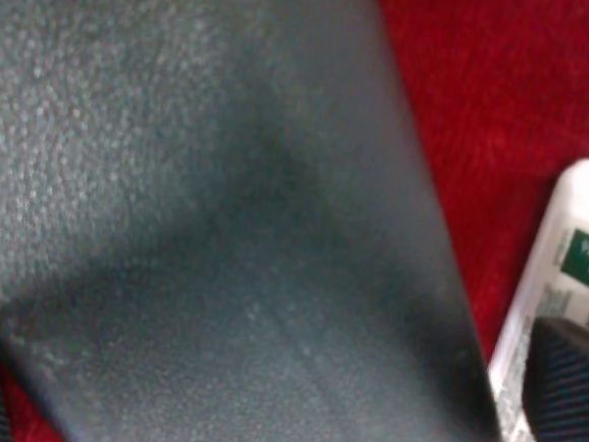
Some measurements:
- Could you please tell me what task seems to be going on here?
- The gripper seems to be close to a dark, textured object on a red surface, perhaps to pick it up, though the exact task isn't clear.
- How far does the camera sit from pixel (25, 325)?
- Somewhere near 0.089 m.
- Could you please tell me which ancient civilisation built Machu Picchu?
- Machu Picchu was built by the Inca civilisation.
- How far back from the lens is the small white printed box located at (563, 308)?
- Roughly 0.127 m from the viewpoint.
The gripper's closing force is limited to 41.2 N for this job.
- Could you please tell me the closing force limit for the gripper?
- 41.2 N
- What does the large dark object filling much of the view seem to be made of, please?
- It seems to be made of leather or a leather-like textured plastic.
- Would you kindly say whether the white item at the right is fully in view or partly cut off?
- Partly cut off
